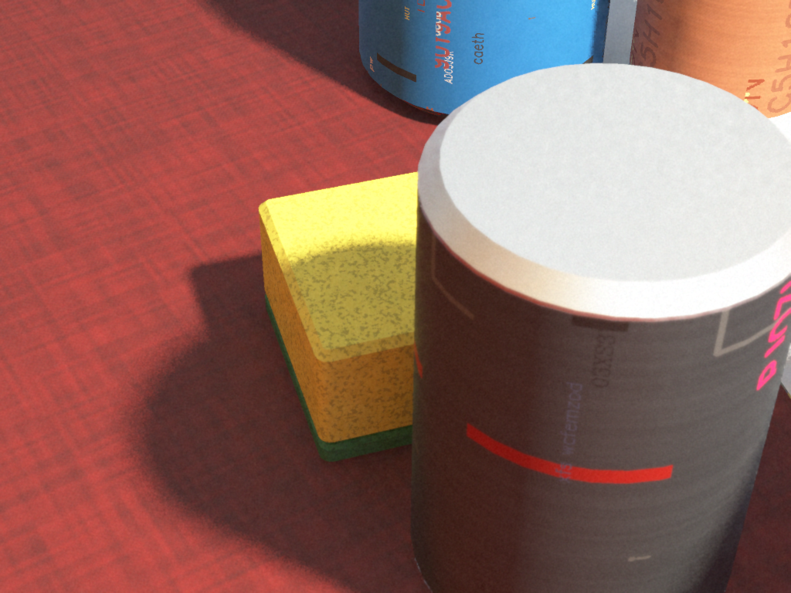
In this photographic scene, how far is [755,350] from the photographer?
25.7cm

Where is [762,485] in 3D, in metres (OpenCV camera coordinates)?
(0.089, 0.046, 0.353)

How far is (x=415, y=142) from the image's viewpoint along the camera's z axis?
17.96 inches

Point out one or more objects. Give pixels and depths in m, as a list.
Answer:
- can (595, 332): 0.245 m

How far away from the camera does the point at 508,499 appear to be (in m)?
0.281

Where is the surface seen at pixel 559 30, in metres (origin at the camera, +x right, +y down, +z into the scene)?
(0.050, -0.080, 0.440)

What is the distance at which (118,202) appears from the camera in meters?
0.433

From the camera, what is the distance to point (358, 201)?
374 mm

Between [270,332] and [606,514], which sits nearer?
[606,514]

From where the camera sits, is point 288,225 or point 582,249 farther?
point 288,225

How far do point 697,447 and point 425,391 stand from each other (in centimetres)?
5.5

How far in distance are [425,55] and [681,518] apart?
207 millimetres

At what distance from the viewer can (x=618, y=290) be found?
24.2 centimetres

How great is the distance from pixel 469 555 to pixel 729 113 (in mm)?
103

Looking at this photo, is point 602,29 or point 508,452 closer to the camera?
point 508,452

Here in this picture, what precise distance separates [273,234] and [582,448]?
0.419 feet

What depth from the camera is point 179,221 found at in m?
0.427

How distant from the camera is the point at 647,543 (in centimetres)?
28.3
